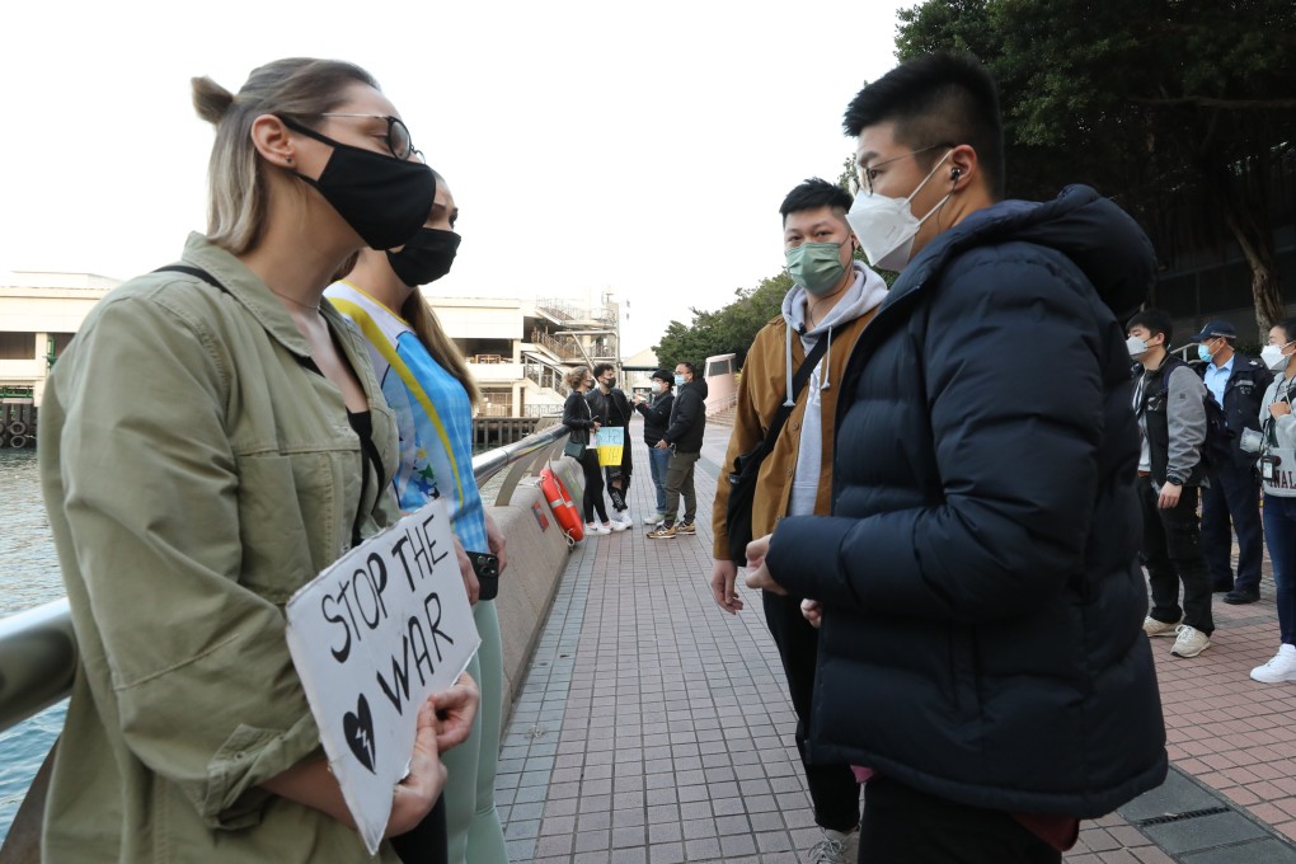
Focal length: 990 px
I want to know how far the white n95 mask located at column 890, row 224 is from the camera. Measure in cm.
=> 116.9
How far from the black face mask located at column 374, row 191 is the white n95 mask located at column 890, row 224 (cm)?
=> 58.5
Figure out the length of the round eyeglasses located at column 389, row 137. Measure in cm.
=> 15.0
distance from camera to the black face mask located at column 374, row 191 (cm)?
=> 98.5
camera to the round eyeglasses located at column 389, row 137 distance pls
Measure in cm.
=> 101.4
